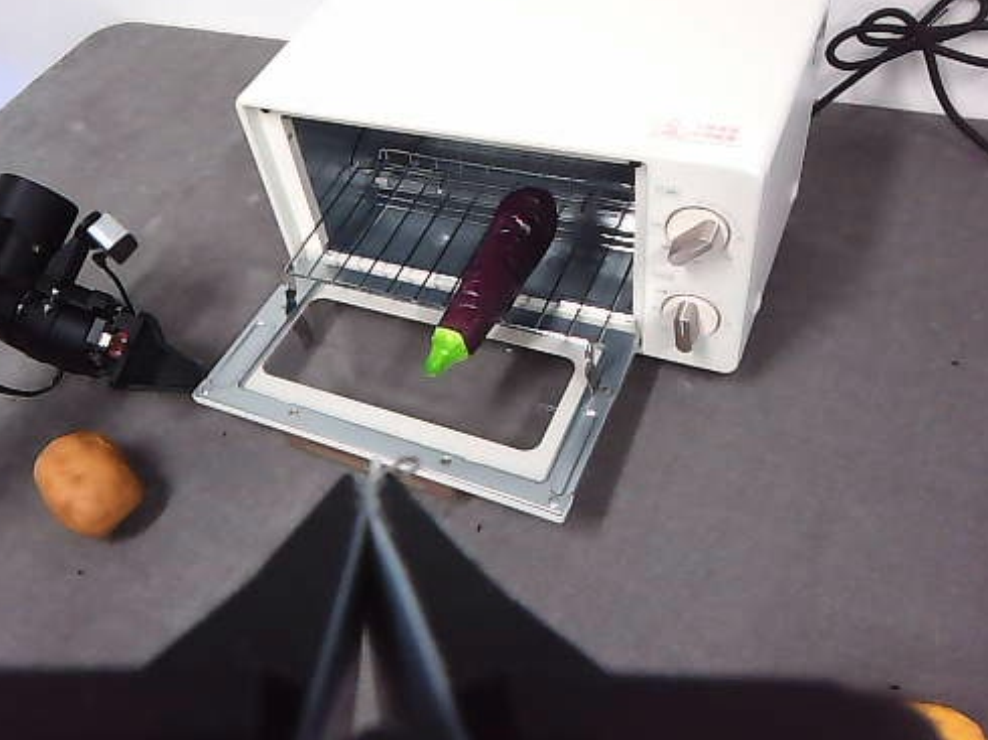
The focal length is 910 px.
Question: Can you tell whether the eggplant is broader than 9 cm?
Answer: No

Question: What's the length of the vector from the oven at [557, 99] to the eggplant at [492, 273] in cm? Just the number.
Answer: 12.0

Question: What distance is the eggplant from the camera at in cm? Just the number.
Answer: 61.5

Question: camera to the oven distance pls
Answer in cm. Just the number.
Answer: 57.7

